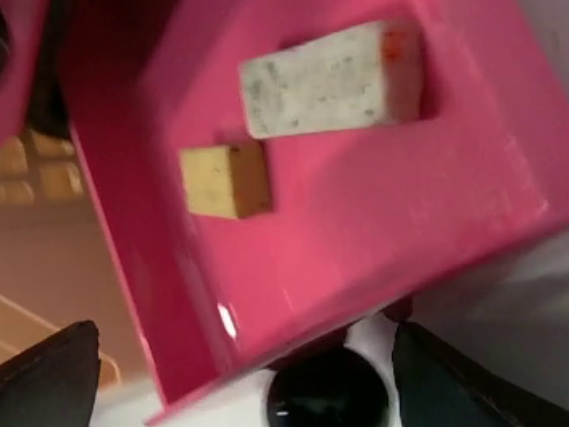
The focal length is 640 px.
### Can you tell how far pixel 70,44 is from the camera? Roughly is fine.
Roughly 25cm

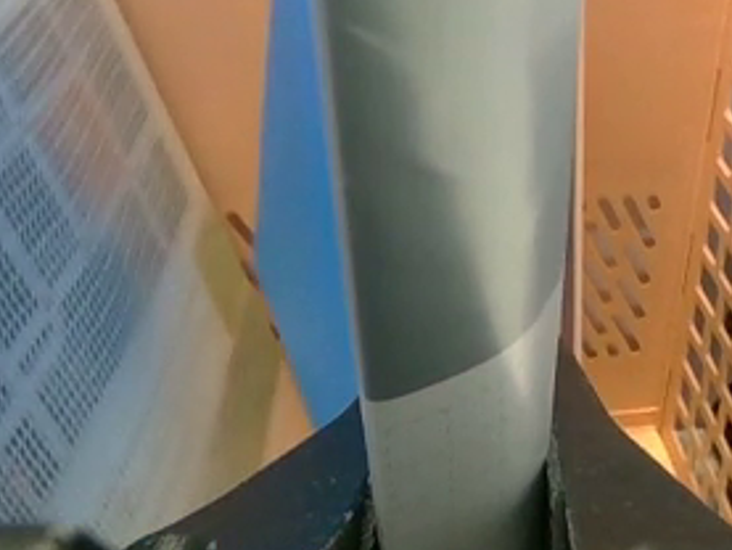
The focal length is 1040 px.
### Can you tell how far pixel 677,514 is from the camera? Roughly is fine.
Roughly 8cm

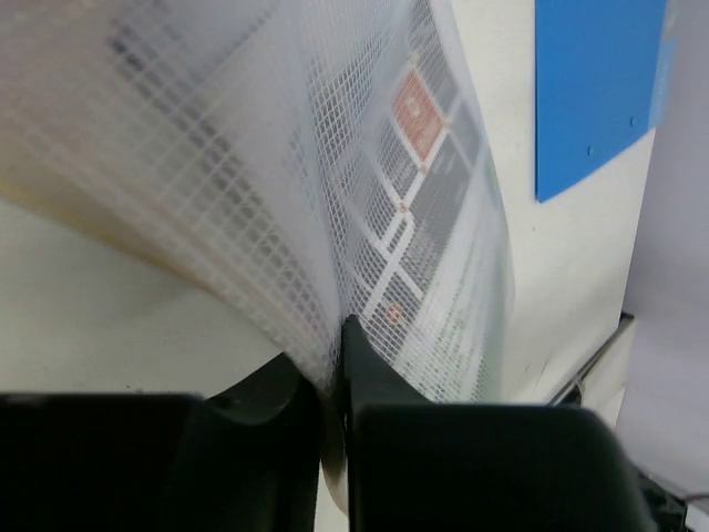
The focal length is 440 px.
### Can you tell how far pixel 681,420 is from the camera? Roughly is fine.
Roughly 67cm

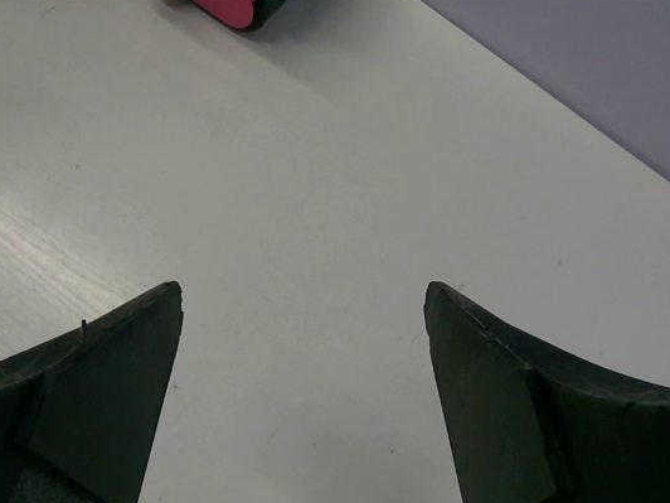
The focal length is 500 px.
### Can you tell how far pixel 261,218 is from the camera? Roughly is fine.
Roughly 40cm

